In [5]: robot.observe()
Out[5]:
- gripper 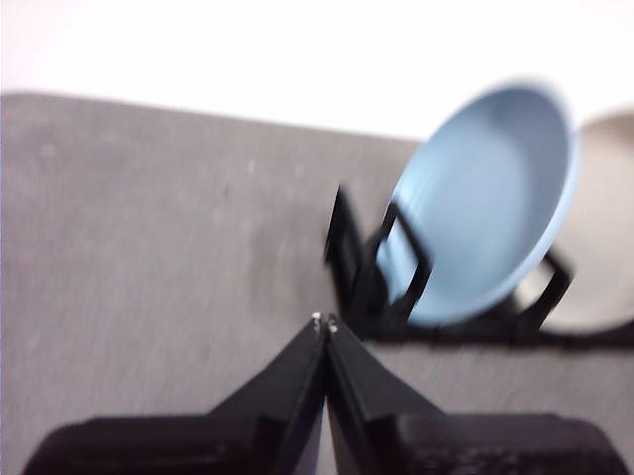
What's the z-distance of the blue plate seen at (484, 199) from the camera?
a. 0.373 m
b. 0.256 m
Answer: a. 0.373 m
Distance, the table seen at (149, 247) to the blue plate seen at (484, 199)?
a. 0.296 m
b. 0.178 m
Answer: a. 0.296 m
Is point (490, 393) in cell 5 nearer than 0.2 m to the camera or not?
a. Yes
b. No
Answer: b. No
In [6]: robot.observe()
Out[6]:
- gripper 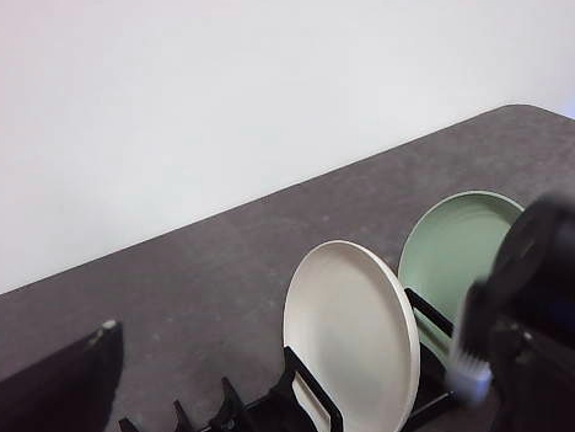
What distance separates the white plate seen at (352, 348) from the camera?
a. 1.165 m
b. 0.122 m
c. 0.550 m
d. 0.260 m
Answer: c. 0.550 m
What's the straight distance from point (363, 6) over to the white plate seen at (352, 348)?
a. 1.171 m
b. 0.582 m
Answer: b. 0.582 m
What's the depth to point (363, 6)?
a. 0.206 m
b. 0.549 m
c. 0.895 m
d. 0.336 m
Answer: c. 0.895 m
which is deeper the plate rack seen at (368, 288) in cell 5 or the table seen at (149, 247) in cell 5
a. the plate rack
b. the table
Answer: b. the table
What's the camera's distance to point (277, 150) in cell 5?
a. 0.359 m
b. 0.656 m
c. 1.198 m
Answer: b. 0.656 m
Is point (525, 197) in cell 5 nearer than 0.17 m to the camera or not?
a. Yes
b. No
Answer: b. No
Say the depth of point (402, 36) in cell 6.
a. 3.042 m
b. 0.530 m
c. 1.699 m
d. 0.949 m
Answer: d. 0.949 m
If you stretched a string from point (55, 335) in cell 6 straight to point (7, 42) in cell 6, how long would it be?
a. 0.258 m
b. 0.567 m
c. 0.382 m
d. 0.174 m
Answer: c. 0.382 m
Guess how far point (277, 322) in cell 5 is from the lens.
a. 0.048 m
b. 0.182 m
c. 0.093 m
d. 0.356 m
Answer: d. 0.356 m
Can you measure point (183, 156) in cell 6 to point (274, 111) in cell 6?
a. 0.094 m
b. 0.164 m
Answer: b. 0.164 m
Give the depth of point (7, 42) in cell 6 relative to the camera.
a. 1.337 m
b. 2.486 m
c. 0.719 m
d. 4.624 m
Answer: c. 0.719 m
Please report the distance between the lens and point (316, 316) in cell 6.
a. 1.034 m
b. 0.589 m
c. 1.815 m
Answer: b. 0.589 m
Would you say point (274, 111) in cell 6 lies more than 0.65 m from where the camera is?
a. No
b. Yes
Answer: b. Yes
